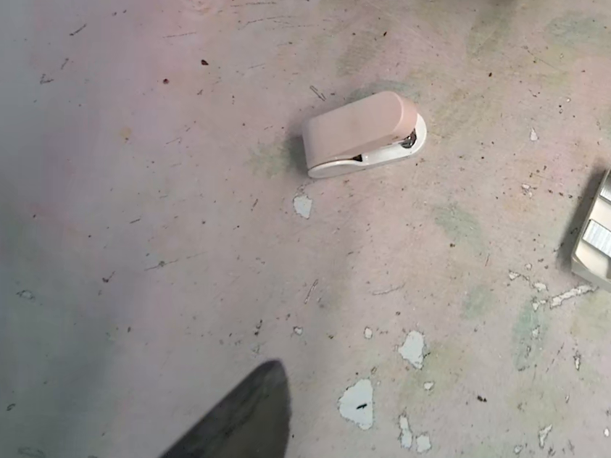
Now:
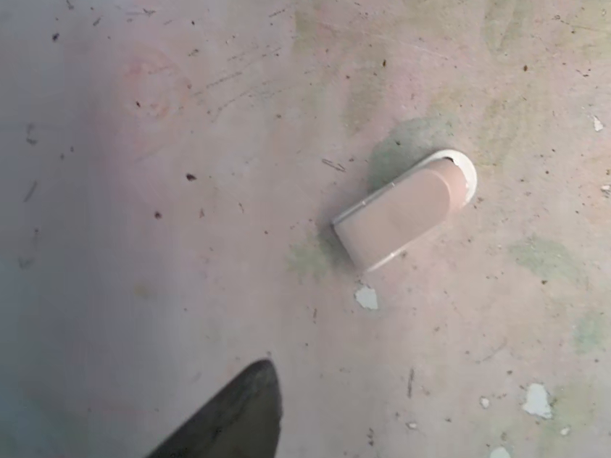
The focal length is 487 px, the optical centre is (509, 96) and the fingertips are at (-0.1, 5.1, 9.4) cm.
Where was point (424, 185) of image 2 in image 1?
[384, 101]
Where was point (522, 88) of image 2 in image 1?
[483, 87]
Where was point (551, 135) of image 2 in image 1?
[494, 130]
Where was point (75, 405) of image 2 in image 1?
[24, 207]
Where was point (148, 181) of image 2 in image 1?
[170, 54]
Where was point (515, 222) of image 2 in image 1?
[444, 187]
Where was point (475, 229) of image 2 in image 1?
[410, 182]
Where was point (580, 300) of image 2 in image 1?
[477, 272]
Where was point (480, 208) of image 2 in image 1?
[420, 167]
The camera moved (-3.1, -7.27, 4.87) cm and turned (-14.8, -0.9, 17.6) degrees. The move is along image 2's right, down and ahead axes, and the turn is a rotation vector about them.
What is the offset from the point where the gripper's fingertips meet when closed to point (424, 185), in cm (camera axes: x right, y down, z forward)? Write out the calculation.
Same point in image 1: (384, 101)
Lens distortion: small
Corrected for the turn = (384, 101) rotated by (14.8, 0.9, -17.6) degrees = (378, 13)
Parallax in y = 13 − 185 = -172 px
Pixels from centre = 13 − 96 = -83 px
Depth = (focal length × move down − pixels from centre × move ahead) / parallax = (487 × (-7.27) − (-83) × 4.87) / (-172) = (-3540.49 − (-404.21)) / (-172) = -3136.28 / (-172) = 18.2 cm
Right of the camera ≈ -3.2 cm
Down from the camera ≈ 3.1 cm
Offset = (right, down, depth) − fingertips = (-3.2, 3.1, 18.2) − (-0.1, 5.1, 9.4) = (-3.1, -2.0, 8.8) cm
If I closed now, would that point be between the fingertips? no
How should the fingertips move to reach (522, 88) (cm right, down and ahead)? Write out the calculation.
Same point in image 1: (483, 87)
Lens distortion: small
Corrected for the turn = (483, 87) rotated by (14.8, 0.9, -17.6) degrees = (468, -33)
Parallax in y = -33 − 88 = -121 px
Pixels from centre = -33 − 96 = -129 px
Depth = (focal length × move down − pixels from centre × move ahead) / parallax = (487 × (-7.27) − (-129) × 4.87) / (-121) = (-3540.49 − (-628.23)) / (-121) = -2912.26 / (-121) = 24.1 cm
Right of the camera = (x − centre x) × depth / focal length = (522 − 509) × 24.1 / 487 = 0.6 cm
Down from the camera = (y − centre y) × depth / focal length = (88 − 96) × 24.1 / 487 = -0.4 cm
Offset = (right, down, depth) − fingertips = (0.6, -0.4, 24.1) − (-0.1, 5.1, 9.4) = (0.7, -5.5, 14.7) cm
If I closed now, would that point be between the fingertips? no
